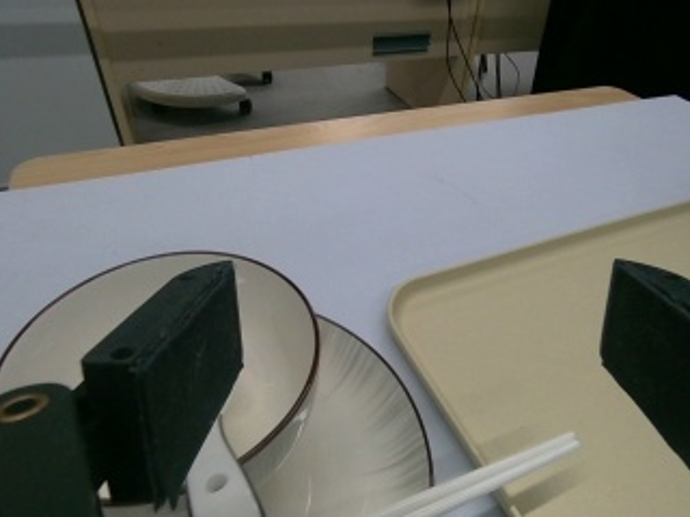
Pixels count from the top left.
farther from viewpoint the bowl @ column 270, row 345 vs the tray @ column 561, row 324: tray
the chopsticks @ column 503, row 474 depth beyond the spot at column 650, row 367 (metres): 0.124
the chopsticks @ column 503, row 474 ↔ the tray @ column 561, row 324 distance (metres): 0.121
